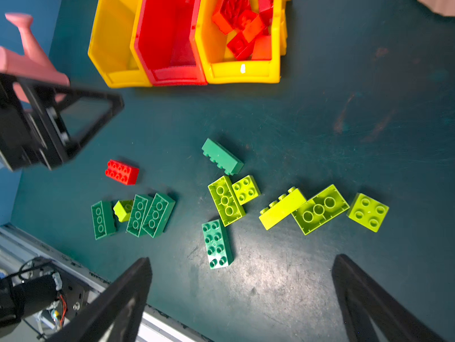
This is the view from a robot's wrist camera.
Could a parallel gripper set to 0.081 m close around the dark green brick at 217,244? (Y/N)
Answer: Y.
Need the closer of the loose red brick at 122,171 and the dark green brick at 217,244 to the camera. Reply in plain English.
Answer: The closer one is the dark green brick.
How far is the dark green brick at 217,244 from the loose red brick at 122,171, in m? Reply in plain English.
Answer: Looks like 0.23 m.
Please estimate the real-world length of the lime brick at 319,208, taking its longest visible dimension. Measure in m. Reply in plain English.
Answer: I'd guess 0.07 m.
